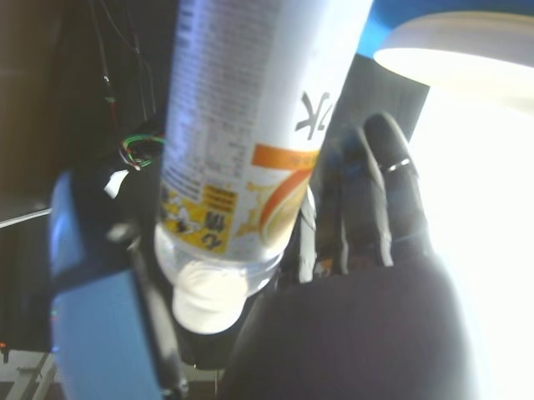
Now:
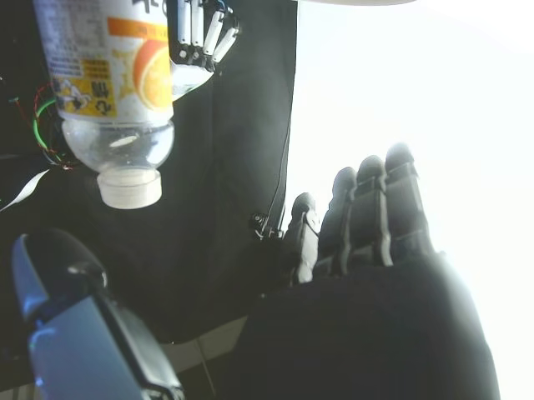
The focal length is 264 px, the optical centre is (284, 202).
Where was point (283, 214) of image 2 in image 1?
hidden
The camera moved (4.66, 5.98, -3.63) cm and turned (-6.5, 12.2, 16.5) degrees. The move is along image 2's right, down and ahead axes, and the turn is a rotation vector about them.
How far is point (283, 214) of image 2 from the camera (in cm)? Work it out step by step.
Match in image 1: hidden, so can't triangulate
Depth ≈ 67.4 cm
